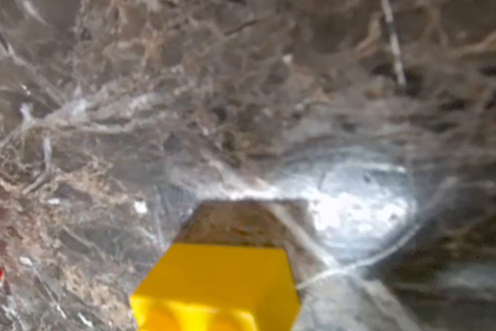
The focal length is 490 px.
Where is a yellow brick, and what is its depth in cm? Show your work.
Pixel: (215, 304)
Edges: (132, 308), (294, 318)
Apparent size = sqrt((294 - 132)**2 + (318 - 308)**2) = 162 px
Physical size ~ 3.6 cm
Depth = focal length * physical size / apparent size = 490 * 3.6 / 162 = 10.9 cm
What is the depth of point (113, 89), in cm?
11.6
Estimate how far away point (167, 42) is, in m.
0.103
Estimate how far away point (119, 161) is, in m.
0.124
